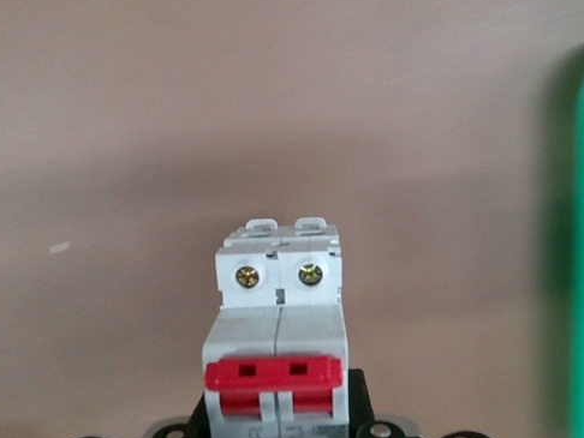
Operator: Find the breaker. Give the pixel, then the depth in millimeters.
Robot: (278, 354), 114 mm
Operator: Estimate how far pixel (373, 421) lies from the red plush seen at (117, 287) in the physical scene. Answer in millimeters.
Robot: Can't see any red plush.
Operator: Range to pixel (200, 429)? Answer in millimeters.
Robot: 122
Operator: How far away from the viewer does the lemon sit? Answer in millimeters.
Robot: Not in view.
